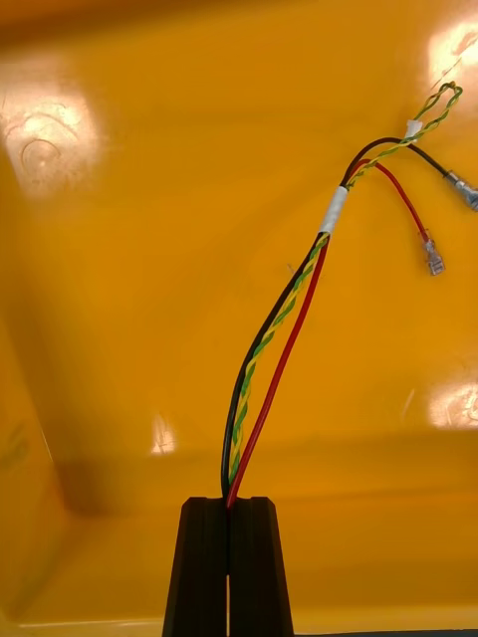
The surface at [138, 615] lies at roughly 197 mm from the camera.
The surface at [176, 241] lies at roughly 194 mm from the camera.
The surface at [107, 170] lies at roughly 185 mm from the camera.
